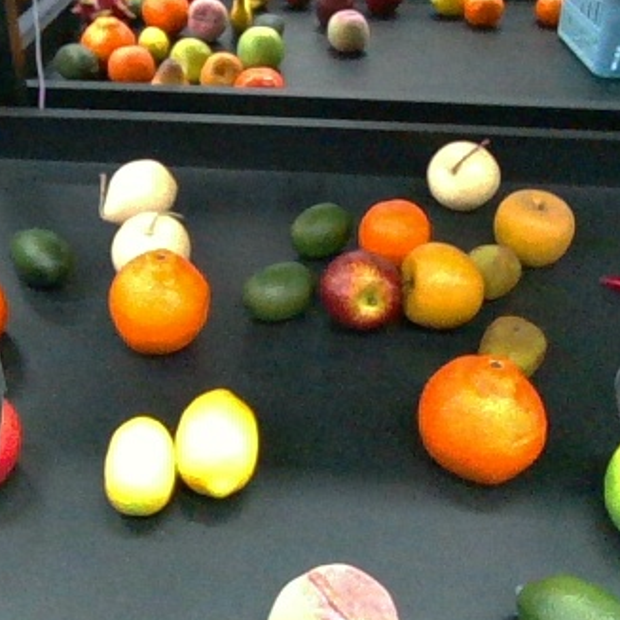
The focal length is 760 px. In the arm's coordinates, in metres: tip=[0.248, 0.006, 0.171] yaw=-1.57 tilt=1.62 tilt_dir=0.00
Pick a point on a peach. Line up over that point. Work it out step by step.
Peach: at (332, 617)
Where the gripper would land: below the image
Error right in the image ≈ 0.036 m
Error up in the image ≈ 0.216 m
Image right, in the arm's axes = (cos(yaw), sin(yaw)) = (cos(-1.57), sin(-1.57)) = (0.001, -1.000)
Image up, in the arm's axes = (-sin(yaw), cos(yaw)) = (1.000, 0.001)
Move = error right × image right + error up × image up = 0.036 × (0.001, -1.000) + 0.216 × (1.000, 0.001) = (0.216, -0.036) m
Goal = tip + move = (0.248, 0.006) + (0.216, -0.036) = (0.464, -0.030) m
Distance to move = √(0.216² + (-0.036)²) = 0.219 m
Lined up to begin with (within 0.02 m)? 0.219 ≥ 0.02, so no
